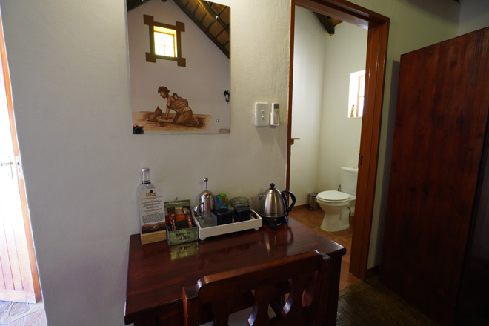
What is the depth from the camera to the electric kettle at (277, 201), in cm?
114.9
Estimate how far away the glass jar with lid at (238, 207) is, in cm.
110.0
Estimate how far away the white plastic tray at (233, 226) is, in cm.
103.0
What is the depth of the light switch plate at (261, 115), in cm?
121.5
